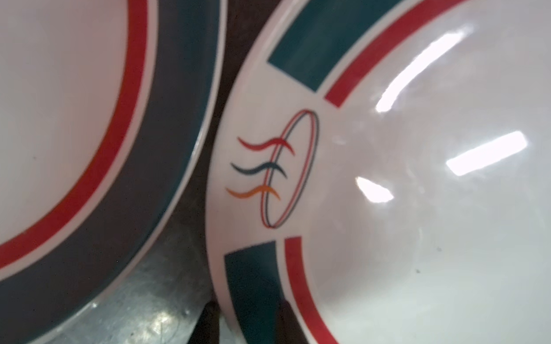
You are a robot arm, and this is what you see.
I want to know how far the glossy ringed plate at 465,193 is from the surface at 137,110. Answer in a sentence.
The real-world distance between the glossy ringed plate at 465,193 and the surface at 137,110 is approximately 3.8 inches.
I want to know how far the surface at 476,97 is from the surface at 504,204. Answer in a sentence.
The real-world distance between the surface at 476,97 and the surface at 504,204 is approximately 1.3 inches.
I want to know how far the surface at 294,73 is from the surface at 483,75. Answer in a sentence.
The real-world distance between the surface at 294,73 and the surface at 483,75 is approximately 2.1 inches.
